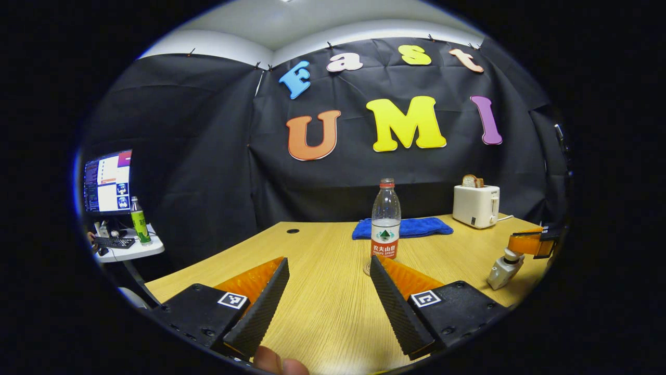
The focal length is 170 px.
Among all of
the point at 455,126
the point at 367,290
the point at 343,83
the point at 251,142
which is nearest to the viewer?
the point at 367,290

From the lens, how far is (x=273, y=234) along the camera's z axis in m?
0.581

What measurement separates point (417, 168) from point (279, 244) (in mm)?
613

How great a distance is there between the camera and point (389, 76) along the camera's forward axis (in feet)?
2.055

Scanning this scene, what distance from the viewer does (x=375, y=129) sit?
2.188 feet

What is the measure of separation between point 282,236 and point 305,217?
0.744ft

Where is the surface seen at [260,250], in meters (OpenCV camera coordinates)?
(-0.215, 0.207, 0.434)

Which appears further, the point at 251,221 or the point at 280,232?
the point at 251,221

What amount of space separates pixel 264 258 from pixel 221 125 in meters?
0.824

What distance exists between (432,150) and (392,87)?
0.403 meters

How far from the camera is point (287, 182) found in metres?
0.780

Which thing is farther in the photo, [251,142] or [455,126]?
[251,142]

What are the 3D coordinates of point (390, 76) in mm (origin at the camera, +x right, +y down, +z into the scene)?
(305, -667, 625)

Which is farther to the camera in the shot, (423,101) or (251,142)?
(251,142)

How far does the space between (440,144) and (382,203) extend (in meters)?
0.532

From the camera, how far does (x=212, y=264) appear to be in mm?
315

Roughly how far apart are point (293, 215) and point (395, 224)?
2.021 feet

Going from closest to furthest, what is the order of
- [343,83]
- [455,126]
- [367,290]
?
1. [367,290]
2. [455,126]
3. [343,83]

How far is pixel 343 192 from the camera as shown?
70.9 centimetres

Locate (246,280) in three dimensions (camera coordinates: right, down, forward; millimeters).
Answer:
(-60, 73, 88)

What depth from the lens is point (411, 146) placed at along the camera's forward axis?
24.31 inches

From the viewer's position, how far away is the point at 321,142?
0.743 meters

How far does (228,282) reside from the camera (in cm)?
7.9
